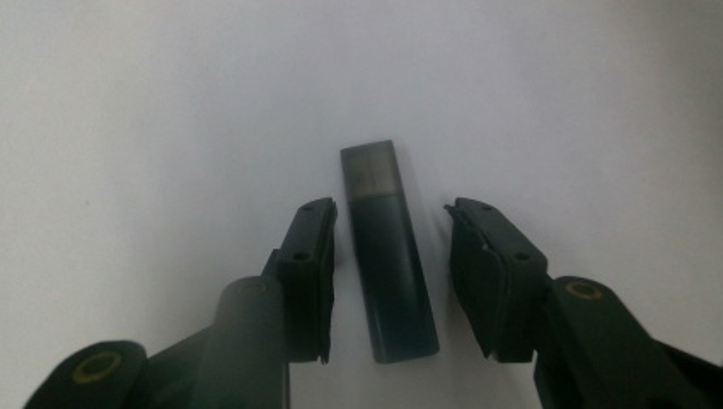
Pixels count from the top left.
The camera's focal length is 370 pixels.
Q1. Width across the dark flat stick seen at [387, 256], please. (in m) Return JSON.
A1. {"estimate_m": 0.017}

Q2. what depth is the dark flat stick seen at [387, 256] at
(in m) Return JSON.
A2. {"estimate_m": 0.104}

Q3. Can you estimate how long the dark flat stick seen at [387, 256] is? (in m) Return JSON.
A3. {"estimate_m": 0.061}

